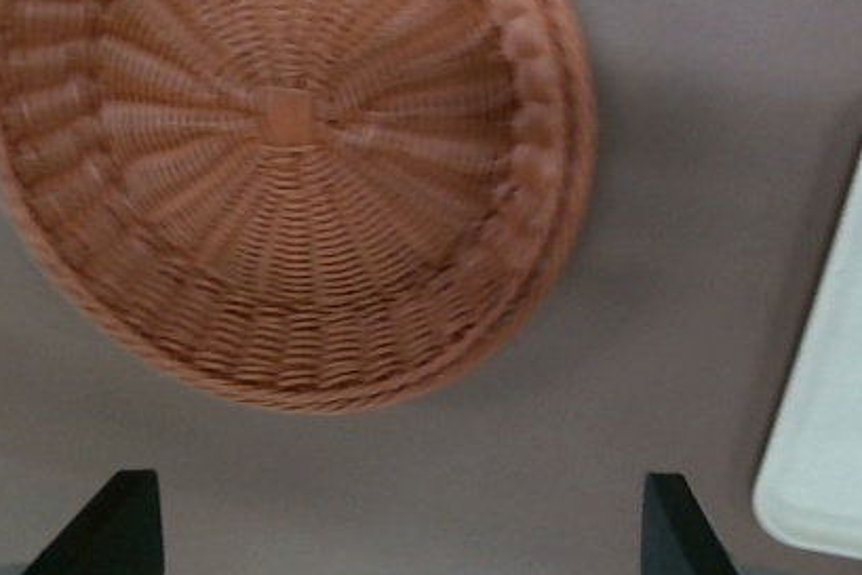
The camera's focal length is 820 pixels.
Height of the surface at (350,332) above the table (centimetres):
2.3
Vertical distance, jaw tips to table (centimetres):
27.0
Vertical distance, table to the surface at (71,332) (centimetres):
0.0
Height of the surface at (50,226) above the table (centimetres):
4.7
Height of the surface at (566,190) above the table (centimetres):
5.4
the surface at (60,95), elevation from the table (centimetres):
2.7
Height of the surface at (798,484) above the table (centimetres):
0.0
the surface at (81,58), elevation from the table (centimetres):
1.8
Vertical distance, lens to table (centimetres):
40.3
